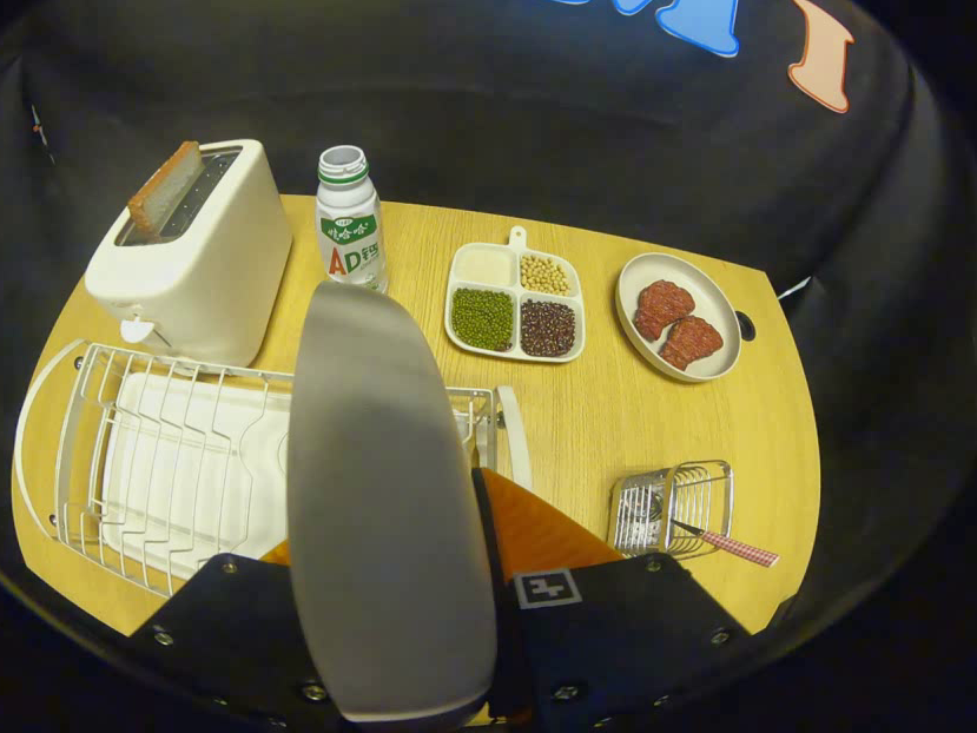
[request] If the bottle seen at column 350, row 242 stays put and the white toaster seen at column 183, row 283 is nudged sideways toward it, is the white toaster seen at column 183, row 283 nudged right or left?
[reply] Right.
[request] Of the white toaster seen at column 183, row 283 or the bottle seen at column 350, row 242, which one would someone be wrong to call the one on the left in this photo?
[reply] The bottle.
